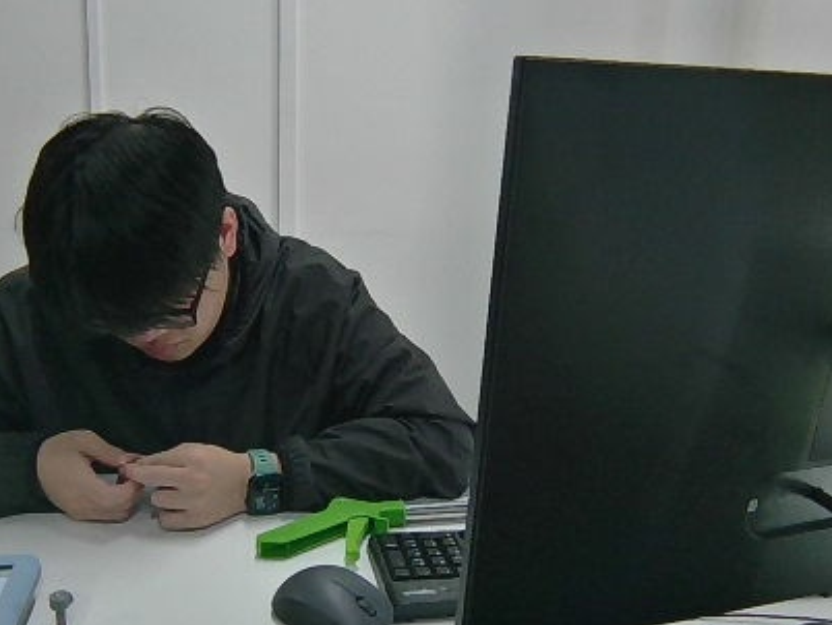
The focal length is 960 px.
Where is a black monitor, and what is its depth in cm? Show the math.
Pixel: (708, 340)
Endpoints: (737, 609), (770, 74)
Size in the image = √((770 − 737)² + (609 − 74)²) = 536 px
Physical size ≈ 31.3 cm
Distance = focal length × physical size / size in the image = 960 × 31.3 / 536 = 56.1 cm
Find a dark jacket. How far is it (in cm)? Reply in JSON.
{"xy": [160, 379], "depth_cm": 109.7}
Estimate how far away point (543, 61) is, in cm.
43.5
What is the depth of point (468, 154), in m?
2.273
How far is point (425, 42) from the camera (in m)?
2.196
